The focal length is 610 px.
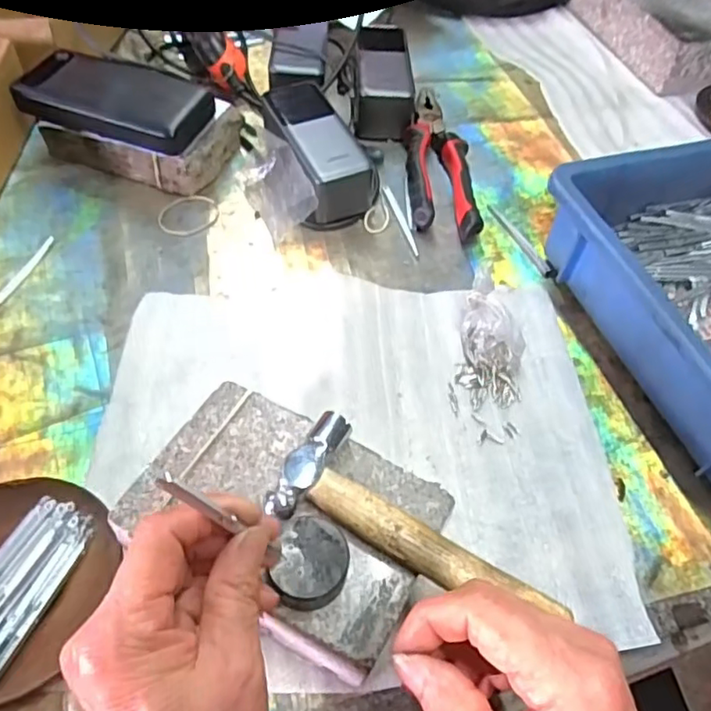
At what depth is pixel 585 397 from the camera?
437 mm

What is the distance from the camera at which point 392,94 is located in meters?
0.568

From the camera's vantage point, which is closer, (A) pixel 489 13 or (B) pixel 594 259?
(B) pixel 594 259

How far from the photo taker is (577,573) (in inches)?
13.94

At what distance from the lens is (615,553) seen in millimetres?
361

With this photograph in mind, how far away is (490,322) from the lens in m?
0.442

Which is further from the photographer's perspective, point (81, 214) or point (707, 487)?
point (81, 214)

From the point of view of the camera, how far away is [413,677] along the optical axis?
8.83 inches

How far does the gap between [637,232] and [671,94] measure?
0.282m

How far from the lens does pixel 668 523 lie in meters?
0.386

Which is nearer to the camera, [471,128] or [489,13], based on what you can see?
[471,128]

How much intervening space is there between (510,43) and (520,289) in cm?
39.8

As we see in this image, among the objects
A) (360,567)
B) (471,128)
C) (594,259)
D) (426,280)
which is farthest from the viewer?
(471,128)

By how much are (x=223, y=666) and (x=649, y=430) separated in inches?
13.32

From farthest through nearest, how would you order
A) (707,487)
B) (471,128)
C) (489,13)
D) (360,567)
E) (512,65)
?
(489,13)
(512,65)
(471,128)
(707,487)
(360,567)

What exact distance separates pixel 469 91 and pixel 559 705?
61.4 centimetres

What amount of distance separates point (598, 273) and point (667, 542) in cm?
18.9

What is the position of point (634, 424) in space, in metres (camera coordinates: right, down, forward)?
(0.197, 0.049, 0.429)

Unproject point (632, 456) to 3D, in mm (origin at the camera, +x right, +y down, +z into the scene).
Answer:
(189, 69, 413)

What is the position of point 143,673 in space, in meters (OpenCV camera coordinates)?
(-0.069, 0.103, 0.196)

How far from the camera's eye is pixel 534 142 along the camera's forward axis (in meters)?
0.612

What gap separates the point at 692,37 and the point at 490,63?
21.3 cm

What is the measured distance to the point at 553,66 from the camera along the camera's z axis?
2.213 ft
